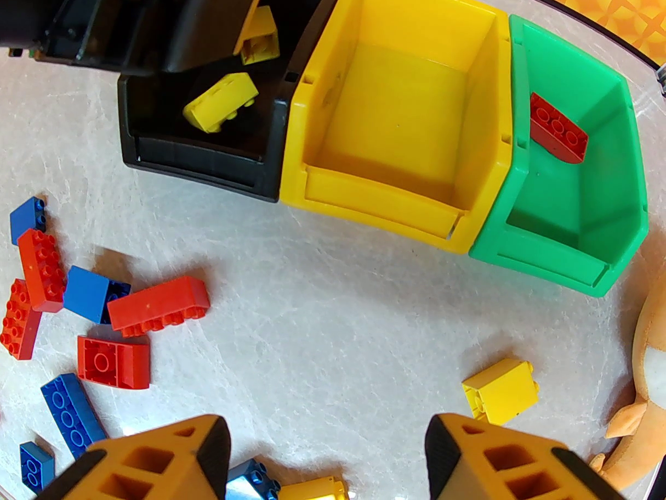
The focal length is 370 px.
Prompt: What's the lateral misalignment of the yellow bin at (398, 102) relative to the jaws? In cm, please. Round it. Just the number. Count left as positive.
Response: -6

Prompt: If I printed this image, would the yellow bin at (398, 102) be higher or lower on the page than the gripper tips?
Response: higher

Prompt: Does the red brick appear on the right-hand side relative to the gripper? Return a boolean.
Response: true

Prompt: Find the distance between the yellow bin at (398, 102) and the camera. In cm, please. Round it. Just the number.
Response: 27

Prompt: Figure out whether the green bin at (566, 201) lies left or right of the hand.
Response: right

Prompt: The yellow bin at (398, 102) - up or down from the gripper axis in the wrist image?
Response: up

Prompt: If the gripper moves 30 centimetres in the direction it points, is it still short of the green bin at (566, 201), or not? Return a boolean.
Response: false

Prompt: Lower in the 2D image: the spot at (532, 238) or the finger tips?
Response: the finger tips

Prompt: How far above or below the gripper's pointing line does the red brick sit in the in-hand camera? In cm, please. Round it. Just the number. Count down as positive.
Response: -6

